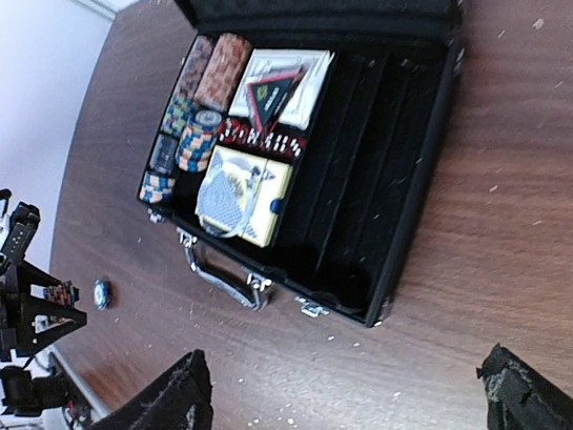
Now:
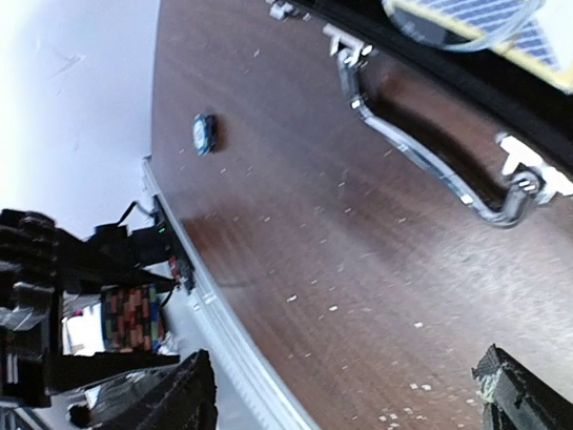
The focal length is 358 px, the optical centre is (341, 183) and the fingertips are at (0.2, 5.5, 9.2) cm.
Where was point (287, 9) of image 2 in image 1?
[158, 218]
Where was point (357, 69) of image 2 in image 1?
[192, 249]
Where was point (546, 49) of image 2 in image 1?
[254, 232]
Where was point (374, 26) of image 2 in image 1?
[195, 229]
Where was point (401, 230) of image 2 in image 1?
[222, 328]
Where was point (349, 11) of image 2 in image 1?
[186, 222]
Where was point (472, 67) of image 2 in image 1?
[230, 243]
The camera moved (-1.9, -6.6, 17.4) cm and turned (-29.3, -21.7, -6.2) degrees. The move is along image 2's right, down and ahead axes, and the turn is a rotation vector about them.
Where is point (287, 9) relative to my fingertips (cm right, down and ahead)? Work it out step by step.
In image 1: (158, 218)
Lens distortion: too large to triangulate
Depth ~ 17.0 cm
Right of the camera ~ -2.8 cm
Down from the camera ~ -9.1 cm
From the fingertips = (right, down, depth) - fingertips = (-2.8, -9.1, 17.0) - (0.2, 5.5, 9.2) = (-3.0, -14.6, 7.8) cm
Would closing now pinch that exact spot? no
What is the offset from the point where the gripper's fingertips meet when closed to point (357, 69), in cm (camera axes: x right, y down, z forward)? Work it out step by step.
In image 1: (192, 249)
Lens distortion: too large to triangulate
Depth ~ 15.7 cm
Right of the camera ~ 0.7 cm
Down from the camera ~ -5.2 cm
From the fingertips = (right, down, depth) - fingertips = (0.7, -5.2, 15.7) - (0.2, 5.5, 9.2) = (0.5, -10.7, 6.5) cm
Would closing now pinch that exact spot? no
